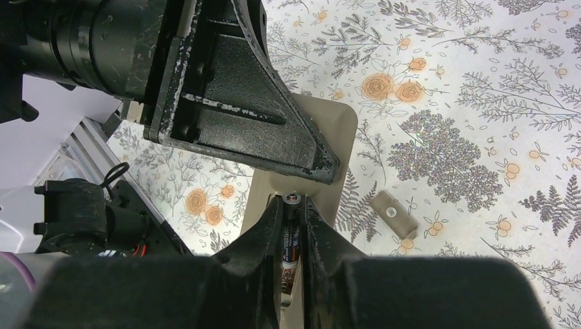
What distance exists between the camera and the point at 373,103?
1.261ft

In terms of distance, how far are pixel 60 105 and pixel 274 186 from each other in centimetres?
62.3

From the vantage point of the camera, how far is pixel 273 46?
0.478 metres

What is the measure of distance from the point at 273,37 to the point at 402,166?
294 mm

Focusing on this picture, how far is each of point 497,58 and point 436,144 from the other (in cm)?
12.2

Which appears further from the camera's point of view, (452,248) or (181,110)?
(452,248)

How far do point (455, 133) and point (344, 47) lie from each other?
0.633 feet

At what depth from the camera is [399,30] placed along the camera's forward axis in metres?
0.400

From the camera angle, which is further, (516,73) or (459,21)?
(459,21)

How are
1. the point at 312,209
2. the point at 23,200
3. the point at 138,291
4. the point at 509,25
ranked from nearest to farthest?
the point at 138,291, the point at 312,209, the point at 23,200, the point at 509,25

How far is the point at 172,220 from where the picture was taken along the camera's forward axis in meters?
0.456

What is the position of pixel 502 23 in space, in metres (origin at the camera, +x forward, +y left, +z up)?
(0.351, -0.251, 0.167)

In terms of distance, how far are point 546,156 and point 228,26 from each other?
1.086ft

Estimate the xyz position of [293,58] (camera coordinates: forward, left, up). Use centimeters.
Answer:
(45.5, -0.5, 16.0)

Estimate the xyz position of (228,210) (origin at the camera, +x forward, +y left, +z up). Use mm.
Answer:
(422, 87, -65)

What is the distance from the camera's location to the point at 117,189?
51.2 cm

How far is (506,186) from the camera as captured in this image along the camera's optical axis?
30.2 centimetres

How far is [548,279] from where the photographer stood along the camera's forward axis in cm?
26.9

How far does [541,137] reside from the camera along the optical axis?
11.91 inches

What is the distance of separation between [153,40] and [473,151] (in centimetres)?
32.4

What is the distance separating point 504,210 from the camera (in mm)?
297

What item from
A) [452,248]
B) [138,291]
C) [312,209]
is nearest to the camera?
[138,291]
